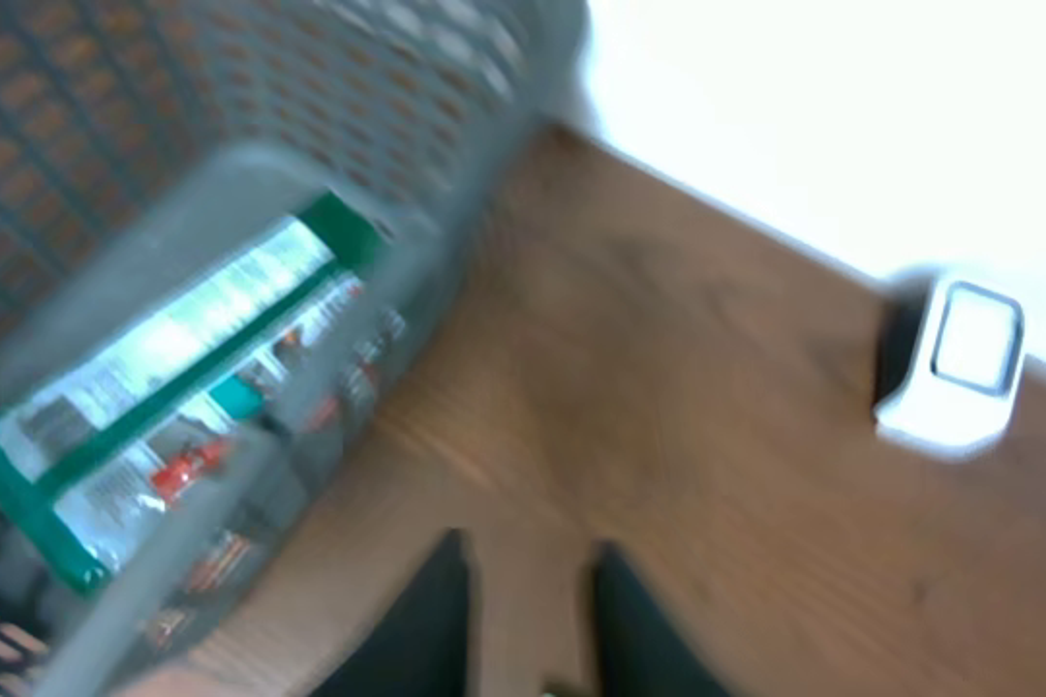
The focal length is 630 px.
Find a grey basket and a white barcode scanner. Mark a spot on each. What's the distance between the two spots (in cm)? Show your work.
Grey basket: pixel (130, 124), depth ~ 42.0 cm
White barcode scanner: pixel (952, 332), depth ~ 51.3 cm
Difference in the image plane ~ 63.1 cm
Depth difference = 51.3 - 42.0 = 9.3 cm
Total distance = sqrt(difference in the image plane**2 + depth difference**2) = sqrt(63.1**2 + 9.3**2) = 63.8 cm
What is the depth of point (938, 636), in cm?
49.0
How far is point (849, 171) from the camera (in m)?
0.525
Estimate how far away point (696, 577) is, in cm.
47.6
